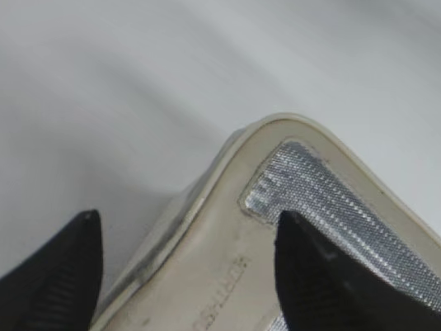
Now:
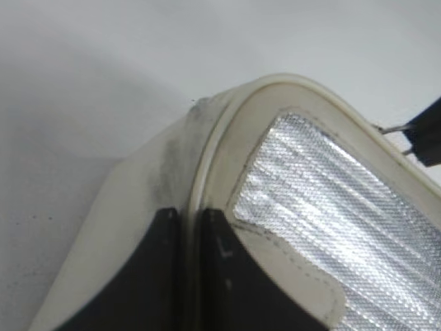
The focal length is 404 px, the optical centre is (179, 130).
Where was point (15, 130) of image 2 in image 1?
[102, 152]
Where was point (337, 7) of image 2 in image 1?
[386, 81]
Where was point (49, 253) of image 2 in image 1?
[114, 250]
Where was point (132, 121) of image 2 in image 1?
[191, 156]
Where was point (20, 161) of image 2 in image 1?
[103, 175]
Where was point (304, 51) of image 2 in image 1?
[350, 116]
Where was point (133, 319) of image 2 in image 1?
on the gripper
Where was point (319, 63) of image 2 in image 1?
[363, 128]
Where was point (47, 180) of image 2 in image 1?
[120, 193]
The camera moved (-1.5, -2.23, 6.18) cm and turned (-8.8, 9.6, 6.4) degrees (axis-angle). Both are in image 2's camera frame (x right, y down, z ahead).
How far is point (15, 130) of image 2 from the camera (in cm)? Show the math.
In image 1: (102, 152)
Lens distortion: small
Without the rotation = (102, 152) rotated by (8.8, -9.6, -6.4) degrees = (28, 102)
Shift in y = 102 - 130 = -28 px
Pixels from centre = 102 - 130 = -28 px
Depth = (focal length * move down - pixels from centre * move ahead) / shift = (404 * (-2.23) - (-28) * 6.18) / (-28) = (-900.92 - (-173.04)) / (-28) = -727.88 / (-28) = 26.0 cm
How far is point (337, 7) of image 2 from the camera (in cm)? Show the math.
In image 1: (386, 81)
Lens distortion: small
Without the rotation = (386, 81) rotated by (8.8, -9.6, -6.4) degrees = (302, 3)
Shift in x = 302 - 337 = -35 px
Pixels from centre = 302 - 179 = 123 px
Depth = (focal length * move right - pixels from centre * move ahead) / shift = (404 * (-1.5) - 123 * 6.18) / (-35) = (-606 - 760.14) / (-35) = -1366.14 / (-35) = 39.0 cm
